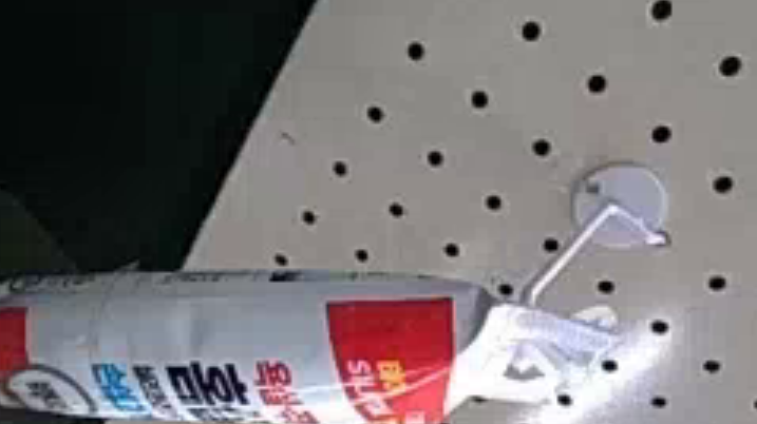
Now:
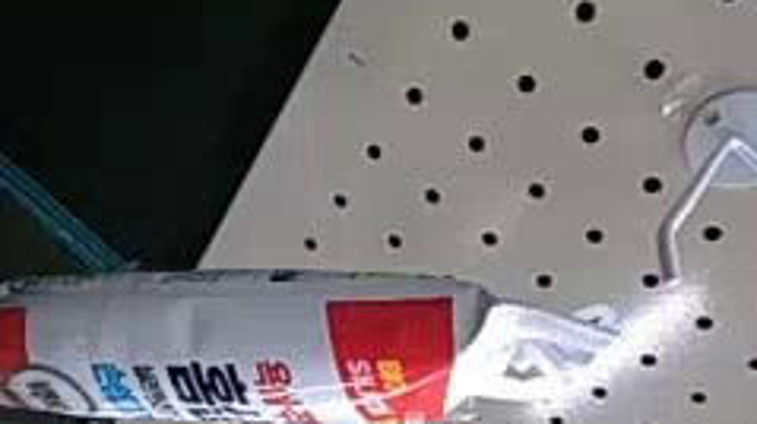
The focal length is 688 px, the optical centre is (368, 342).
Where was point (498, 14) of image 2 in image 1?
[408, 102]
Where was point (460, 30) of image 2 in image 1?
[375, 113]
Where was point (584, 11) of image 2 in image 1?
[478, 99]
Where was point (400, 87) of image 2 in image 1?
[328, 161]
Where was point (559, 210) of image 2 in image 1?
[473, 266]
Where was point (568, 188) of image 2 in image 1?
[479, 247]
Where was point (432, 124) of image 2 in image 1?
[357, 193]
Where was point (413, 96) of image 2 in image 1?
[339, 169]
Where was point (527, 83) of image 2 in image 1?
[436, 158]
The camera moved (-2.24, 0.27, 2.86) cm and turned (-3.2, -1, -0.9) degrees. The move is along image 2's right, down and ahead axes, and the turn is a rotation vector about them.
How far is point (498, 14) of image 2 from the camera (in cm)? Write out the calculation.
Same point in image 1: (408, 102)
Lens distortion: small
With the camera's turn undone = (408, 102) rotated by (3.2, 1, 0.9) degrees = (425, 58)
Parallax in x = 425 - 498 = -73 px
Pixels from centre = 425 - 368 = 57 px
Depth = (focal length * move right - pixels from centre * move ahead) / parallax = (688 * (-2.24) - 57 * 2.86) / (-73) = (-1541.12 - 163.02) / (-73) = -1704.14 / (-73) = 23.3 cm
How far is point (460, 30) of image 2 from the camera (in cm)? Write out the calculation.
Same point in image 1: (375, 113)
Lens distortion: small
With the camera's turn undone = (375, 113) rotated by (3.2, 1, 0.9) degrees = (391, 70)
Parallax in x = 391 - 460 = -69 px
Pixels from centre = 391 - 368 = 23 px
Depth = (focal length * move right - pixels from centre * move ahead) / parallax = (688 * (-2.24) - 23 * 2.86) / (-69) = (-1541.12 - 65.78) / (-69) = -1606.9 / (-69) = 23.3 cm
